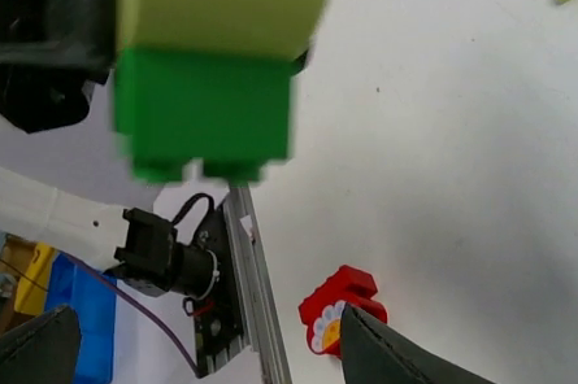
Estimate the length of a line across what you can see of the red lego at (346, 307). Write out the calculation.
Physical size ≈ 7.1 cm
Edge pixels: (307, 337), (375, 286)
Size in the image = √((375 − 307)² + (337 − 286)²) = 85 px
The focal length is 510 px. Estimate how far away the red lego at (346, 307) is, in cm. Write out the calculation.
Depth = focal length × physical size ÷ size in the image = 510 × 7.1 ÷ 85 = 42.6 cm
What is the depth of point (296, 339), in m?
0.49
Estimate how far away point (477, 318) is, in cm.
33.8
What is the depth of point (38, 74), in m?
0.27
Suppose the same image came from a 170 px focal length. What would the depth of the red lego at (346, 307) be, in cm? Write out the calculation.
Depth = focal length × physical size ÷ size in the image = 170 × 7.1 ÷ 85 = 14.2 cm
